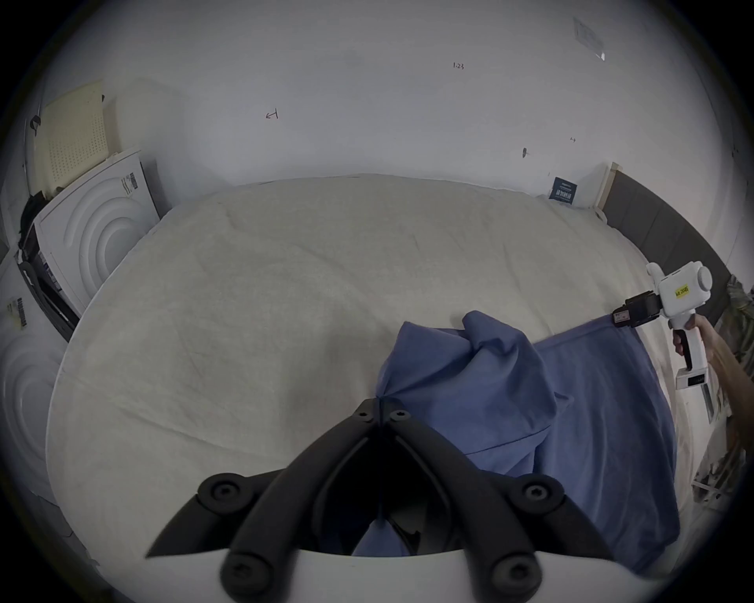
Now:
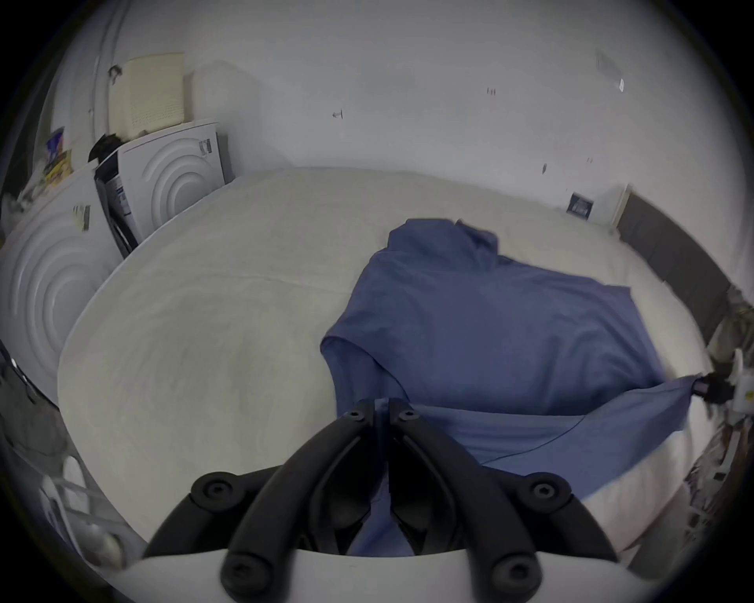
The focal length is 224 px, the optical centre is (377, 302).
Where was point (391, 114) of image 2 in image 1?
[336, 106]
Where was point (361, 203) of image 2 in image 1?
[298, 246]
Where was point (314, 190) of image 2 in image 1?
[240, 228]
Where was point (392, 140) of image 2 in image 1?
[340, 137]
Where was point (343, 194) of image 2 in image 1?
[275, 229]
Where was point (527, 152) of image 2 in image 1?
[503, 136]
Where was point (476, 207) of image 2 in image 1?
[456, 221]
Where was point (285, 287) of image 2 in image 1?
[205, 448]
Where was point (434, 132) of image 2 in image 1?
[390, 121]
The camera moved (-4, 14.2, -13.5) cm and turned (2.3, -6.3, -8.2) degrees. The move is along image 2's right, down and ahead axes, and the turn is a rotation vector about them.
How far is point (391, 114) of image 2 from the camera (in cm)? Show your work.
Match in image 1: (336, 106)
Lens distortion: too large to triangulate
Depth by eye ≈ 72.8 cm
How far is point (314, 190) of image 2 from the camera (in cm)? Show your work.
Match in image 1: (240, 228)
Lens distortion: too large to triangulate
Depth by eye ≈ 57.4 cm
